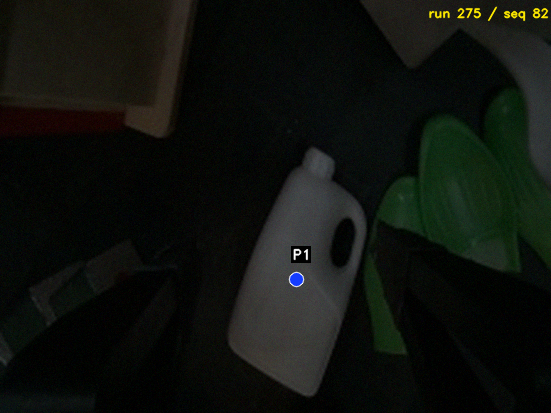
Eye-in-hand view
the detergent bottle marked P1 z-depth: 149 mm
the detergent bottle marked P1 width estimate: 40 mm
